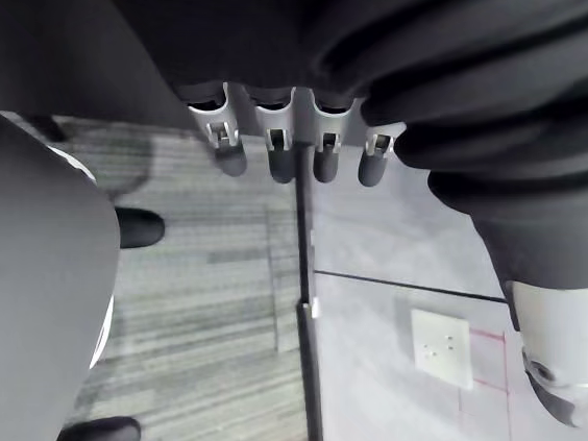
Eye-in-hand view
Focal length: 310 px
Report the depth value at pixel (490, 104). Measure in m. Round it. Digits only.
0.06
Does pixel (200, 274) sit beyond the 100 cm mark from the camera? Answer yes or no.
No
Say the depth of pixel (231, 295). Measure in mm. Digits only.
648
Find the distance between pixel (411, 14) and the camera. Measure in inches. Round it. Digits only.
2
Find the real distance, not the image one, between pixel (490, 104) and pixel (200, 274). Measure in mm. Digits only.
621
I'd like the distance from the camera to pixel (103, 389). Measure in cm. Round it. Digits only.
55
